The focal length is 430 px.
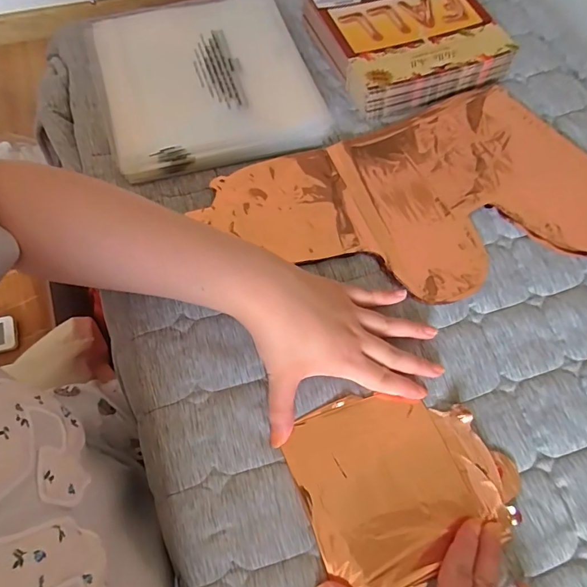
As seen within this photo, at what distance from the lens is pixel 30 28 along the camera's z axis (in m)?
1.38

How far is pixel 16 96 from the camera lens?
1486 millimetres

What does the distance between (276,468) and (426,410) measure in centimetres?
13.4

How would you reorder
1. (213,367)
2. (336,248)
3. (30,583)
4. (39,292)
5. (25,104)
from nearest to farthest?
1. (30,583)
2. (213,367)
3. (336,248)
4. (39,292)
5. (25,104)

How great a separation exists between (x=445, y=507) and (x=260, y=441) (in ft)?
0.49

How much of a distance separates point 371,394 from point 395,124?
294 millimetres

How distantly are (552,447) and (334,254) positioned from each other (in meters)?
0.24

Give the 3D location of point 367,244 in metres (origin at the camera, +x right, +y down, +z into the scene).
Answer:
(0.071, -0.047, 0.416)

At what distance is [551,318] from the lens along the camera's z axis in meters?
0.41

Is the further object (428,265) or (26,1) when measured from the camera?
(26,1)

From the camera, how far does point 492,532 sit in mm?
328

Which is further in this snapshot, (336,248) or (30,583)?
(336,248)

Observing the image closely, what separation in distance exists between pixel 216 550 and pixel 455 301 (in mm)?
287

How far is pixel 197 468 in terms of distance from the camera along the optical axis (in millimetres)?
329

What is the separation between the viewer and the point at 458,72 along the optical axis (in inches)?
19.28

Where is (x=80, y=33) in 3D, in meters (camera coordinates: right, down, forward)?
(-0.239, -0.290, 0.479)

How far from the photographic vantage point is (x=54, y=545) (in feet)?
0.72

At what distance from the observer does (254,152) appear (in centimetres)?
44.2

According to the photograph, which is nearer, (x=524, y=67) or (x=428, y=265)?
(x=428, y=265)

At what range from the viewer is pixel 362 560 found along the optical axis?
0.31 metres

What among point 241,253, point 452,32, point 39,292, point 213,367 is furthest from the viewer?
point 39,292

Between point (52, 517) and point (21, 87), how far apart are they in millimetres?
1705

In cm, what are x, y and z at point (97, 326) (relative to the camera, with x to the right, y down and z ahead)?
(-33.2, 5.6, 71.9)
